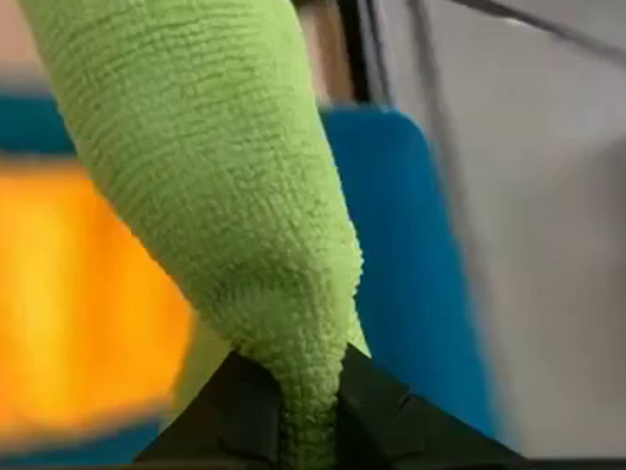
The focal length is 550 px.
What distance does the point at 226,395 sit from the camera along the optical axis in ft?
0.233

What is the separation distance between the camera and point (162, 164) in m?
0.082

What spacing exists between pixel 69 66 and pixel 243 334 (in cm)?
5.0

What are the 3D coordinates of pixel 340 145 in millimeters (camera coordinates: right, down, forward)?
(13, -45, 284)

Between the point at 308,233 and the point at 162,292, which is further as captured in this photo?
the point at 162,292

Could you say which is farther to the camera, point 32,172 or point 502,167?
point 502,167

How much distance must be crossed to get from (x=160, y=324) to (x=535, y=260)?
6.012 feet

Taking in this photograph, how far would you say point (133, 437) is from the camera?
21.5cm

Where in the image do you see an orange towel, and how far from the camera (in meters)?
[17, 304], 0.187 meters

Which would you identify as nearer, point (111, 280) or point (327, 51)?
point (111, 280)

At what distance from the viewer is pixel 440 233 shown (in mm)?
281

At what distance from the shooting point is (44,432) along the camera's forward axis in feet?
0.609

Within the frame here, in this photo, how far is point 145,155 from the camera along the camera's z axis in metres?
0.083

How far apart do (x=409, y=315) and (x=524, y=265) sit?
5.505 ft

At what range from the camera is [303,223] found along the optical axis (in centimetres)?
8.4

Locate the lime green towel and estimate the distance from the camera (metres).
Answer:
(302, 342), 0.081 metres

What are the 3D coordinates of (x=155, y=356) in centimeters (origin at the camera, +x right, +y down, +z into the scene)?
(-6.4, 4.9, 21.3)

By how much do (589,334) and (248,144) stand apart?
2079mm

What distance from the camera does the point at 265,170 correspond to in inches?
3.28
